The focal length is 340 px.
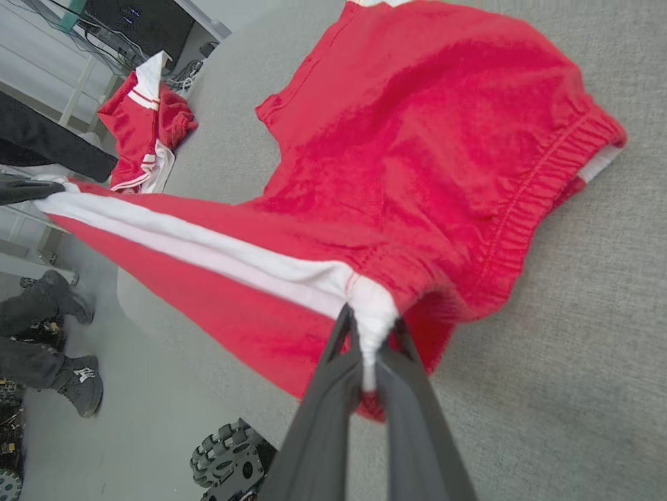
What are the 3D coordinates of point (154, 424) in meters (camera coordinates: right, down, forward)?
(-0.569, 0.554, 1.086)

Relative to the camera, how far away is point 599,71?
167 millimetres

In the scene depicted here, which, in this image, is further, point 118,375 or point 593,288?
point 118,375

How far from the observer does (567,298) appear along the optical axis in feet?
0.47

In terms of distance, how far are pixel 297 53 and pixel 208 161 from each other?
159 millimetres

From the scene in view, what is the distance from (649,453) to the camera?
0.11 meters

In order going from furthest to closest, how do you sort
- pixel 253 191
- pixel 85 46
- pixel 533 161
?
pixel 85 46
pixel 253 191
pixel 533 161

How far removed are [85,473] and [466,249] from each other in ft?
5.67

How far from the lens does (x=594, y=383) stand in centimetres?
12.8

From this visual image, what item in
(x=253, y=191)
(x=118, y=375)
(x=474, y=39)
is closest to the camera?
(x=474, y=39)

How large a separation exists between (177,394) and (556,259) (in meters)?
1.15

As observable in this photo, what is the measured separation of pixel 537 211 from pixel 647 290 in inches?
2.13

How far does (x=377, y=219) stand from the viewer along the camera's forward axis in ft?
0.66

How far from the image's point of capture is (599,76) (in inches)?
6.54

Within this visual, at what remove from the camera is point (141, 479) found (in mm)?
1038

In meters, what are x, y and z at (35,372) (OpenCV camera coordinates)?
(-1.250, 0.513, 1.466)

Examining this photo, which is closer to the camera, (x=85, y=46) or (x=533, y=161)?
(x=533, y=161)

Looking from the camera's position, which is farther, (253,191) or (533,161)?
(253,191)

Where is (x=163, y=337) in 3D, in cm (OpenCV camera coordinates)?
(-18.9, 9.8, 39.1)

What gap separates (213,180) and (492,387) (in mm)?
355

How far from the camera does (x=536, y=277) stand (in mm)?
154

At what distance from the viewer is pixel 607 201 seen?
0.474ft

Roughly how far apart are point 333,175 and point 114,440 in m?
1.45
